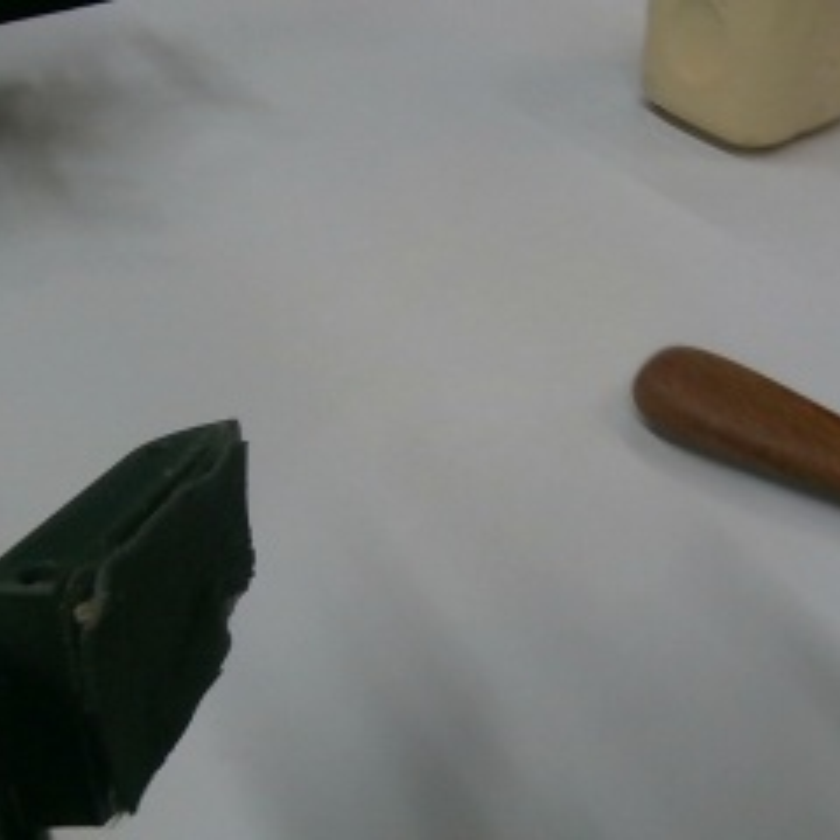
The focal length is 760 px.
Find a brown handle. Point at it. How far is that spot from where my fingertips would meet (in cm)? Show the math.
Where the fingertips would meet: pixel (548, 463), depth ≈ 11.2 cm
Brown handle: pixel (719, 411), depth ≈ 20.4 cm
Forward = object depth − fingertip depth = 20.4 − 11.2 = 9.2 cm
Right of the fingertips ≈ 5.3 cm
Down from the fingertips ≈ -0.9 cm
Total distance = √(forward² + right² + down²) = √(9.2² + 5.3² + (-0.9)²) = 10.7 cm
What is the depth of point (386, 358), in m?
0.248
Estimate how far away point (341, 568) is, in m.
0.194
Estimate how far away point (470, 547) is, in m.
0.198
